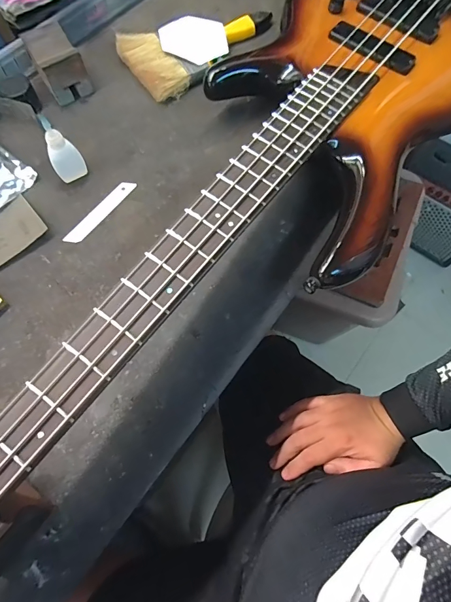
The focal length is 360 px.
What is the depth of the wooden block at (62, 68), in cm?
47.4
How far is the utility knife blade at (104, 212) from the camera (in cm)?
42.9
